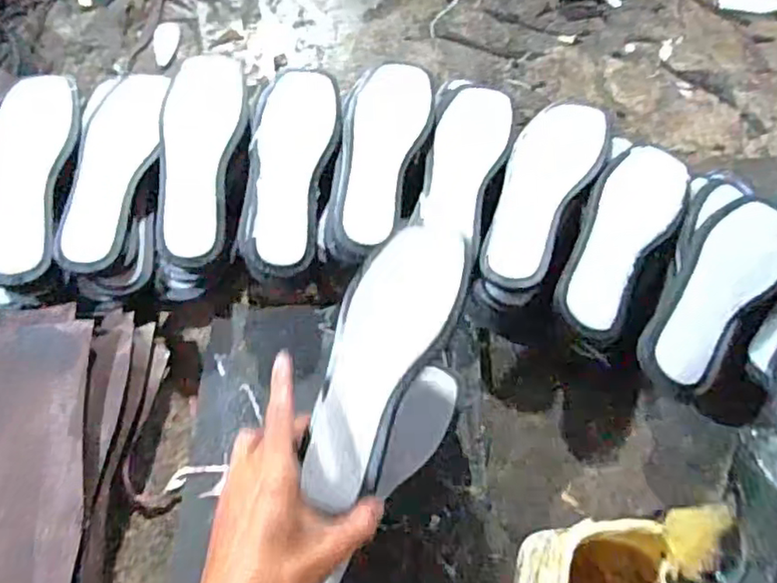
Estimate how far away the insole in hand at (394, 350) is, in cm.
46.3
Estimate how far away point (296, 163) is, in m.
0.60
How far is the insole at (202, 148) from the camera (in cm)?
60.6
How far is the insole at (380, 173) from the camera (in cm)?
61.8
